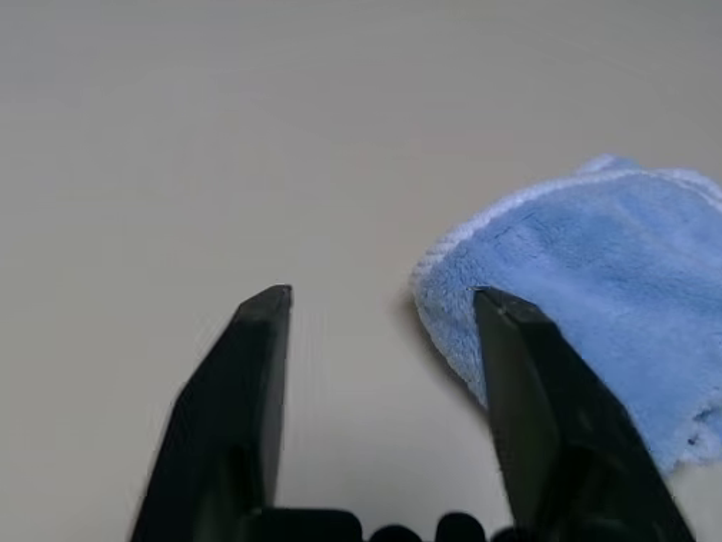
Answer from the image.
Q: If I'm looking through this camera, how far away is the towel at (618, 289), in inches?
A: 9.2 in
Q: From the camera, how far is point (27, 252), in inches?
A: 10.8 in
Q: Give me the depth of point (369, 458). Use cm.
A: 21.7 cm
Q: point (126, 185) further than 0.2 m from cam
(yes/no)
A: Yes
